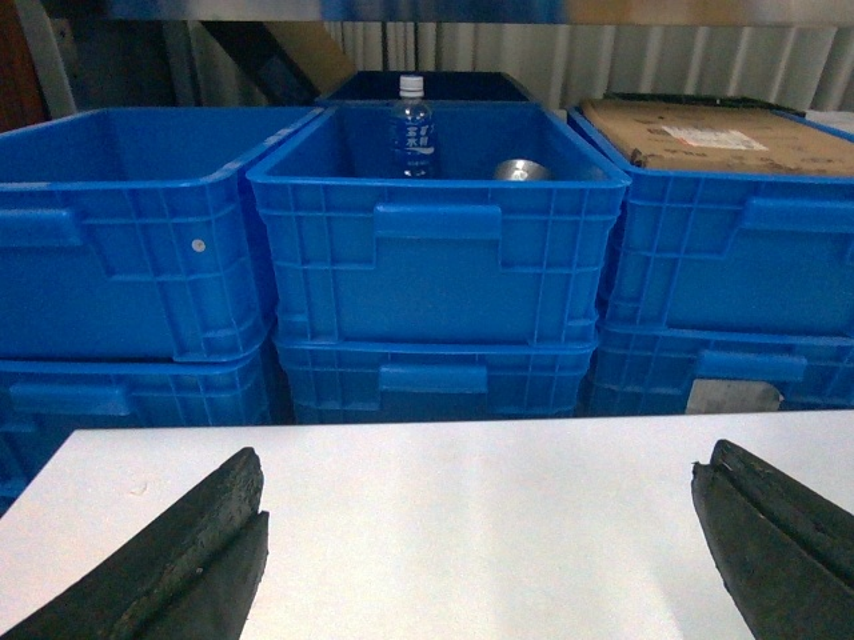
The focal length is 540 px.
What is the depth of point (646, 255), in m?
0.51
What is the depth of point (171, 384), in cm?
48.3
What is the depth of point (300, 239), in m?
0.46
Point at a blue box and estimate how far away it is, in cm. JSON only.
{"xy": [461, 259], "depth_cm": 46.6}
